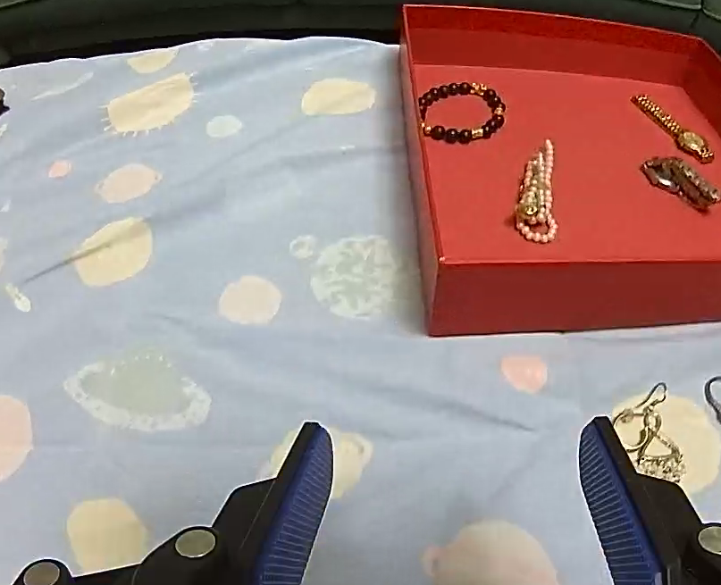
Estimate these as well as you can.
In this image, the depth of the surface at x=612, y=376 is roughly 219 mm.
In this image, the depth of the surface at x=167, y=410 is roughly 220 mm.
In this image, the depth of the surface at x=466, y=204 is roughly 288 mm.
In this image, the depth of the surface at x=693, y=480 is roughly 187 mm.
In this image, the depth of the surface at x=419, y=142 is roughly 243 mm.
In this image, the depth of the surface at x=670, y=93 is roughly 371 mm.
